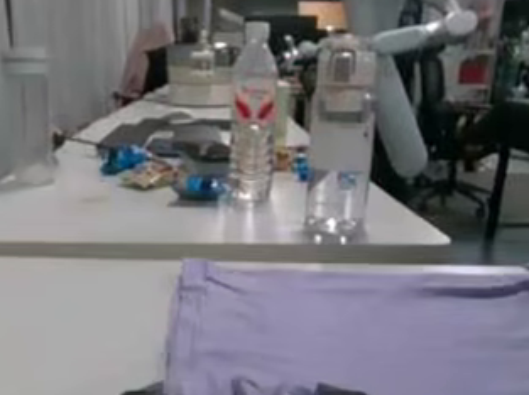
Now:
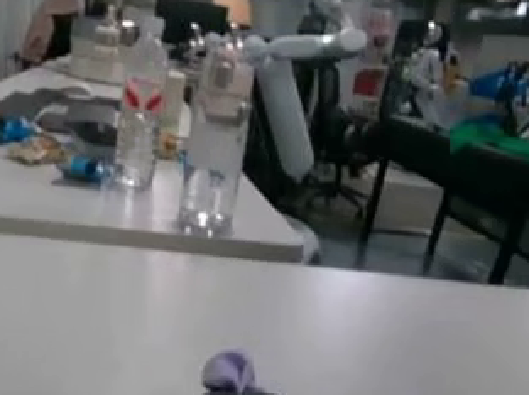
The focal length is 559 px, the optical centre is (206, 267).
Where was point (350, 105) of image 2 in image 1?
[457, 96]
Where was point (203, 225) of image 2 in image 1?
[333, 231]
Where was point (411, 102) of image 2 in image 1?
[526, 83]
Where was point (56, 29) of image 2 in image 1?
[150, 64]
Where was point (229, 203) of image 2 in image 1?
[359, 205]
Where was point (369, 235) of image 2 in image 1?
[495, 231]
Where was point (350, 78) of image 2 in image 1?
[455, 68]
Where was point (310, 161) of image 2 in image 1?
[423, 158]
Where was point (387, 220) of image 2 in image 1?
[512, 214]
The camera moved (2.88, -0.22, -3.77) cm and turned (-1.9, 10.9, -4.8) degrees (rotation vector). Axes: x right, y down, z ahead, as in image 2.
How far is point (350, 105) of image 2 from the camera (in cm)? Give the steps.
Match in image 1: (457, 96)
Lens distortion: small
Corrected for the turn = (457, 96) rotated by (1.9, -10.9, 4.8) degrees = (353, 104)
Shift in x = 353 - 350 = 3 px, too small to triangulate
Estimated depth ≈ 523.3 cm
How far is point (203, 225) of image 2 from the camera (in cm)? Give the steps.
Match in image 1: (333, 231)
Lens distortion: small
Corrected for the turn = (333, 231) rotated by (1.9, -10.9, 4.8) degrees = (228, 220)
Shift in x = 228 - 203 = 25 px
Pixels from centre = 228 - 206 = 22 px
Depth = (focal length × move right - pixels from centre × move ahead) / shift = (559 × 2.88 - 22 × (-3.77)) / 25 = (1609.92 - (-82.94)) / 25 = 1692.86 / 25 = 67.7 cm
